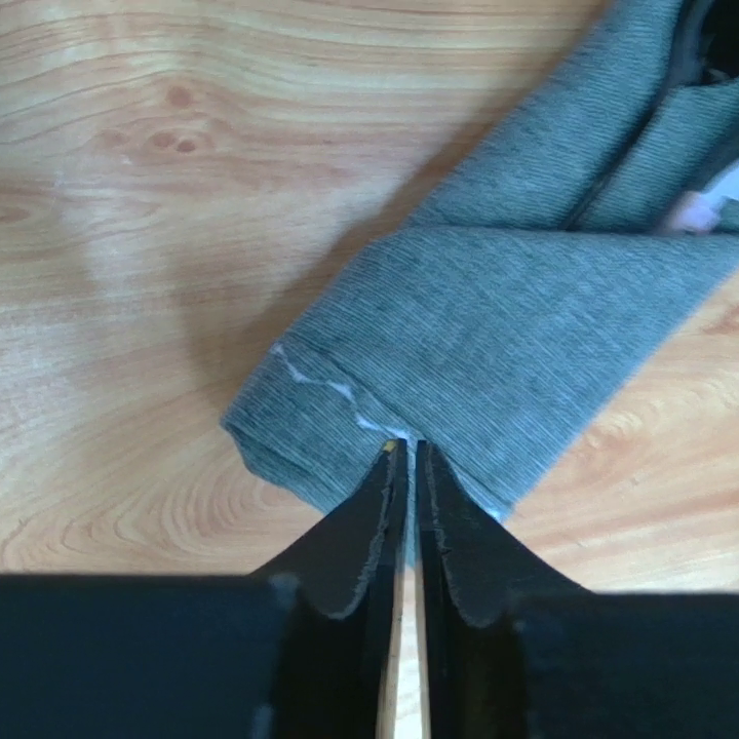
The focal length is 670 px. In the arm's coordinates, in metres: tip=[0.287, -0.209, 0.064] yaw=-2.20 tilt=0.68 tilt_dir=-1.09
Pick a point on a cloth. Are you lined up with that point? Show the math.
Cloth: pixel (484, 324)
Where the gripper would land if it went straight down: (375, 420)
Error right in the image ≈ 0.032 m
Error up in the image ≈ 0.023 m
Image right, in the arm's axes = (cos(yaw), sin(yaw)) = (cos(-2.20), sin(-2.20)) = (-0.589, -0.808)
Image up, in the arm's axes = (-sin(yaw), cos(yaw)) = (0.808, -0.589)
Move = error right · image right + error up · image up = 0.032 · (-0.589, -0.808) + 0.023 · (0.808, -0.589) = (0.000, -0.039) m
New position = tip + move = (0.287, -0.209) + (0.000, -0.039) = (0.287, -0.248) m
Distance to move = √(0.000² + (-0.039)²) = 0.039 m
Lined up (within 0.02 m)? 0.039 ≥ 0.02, so no
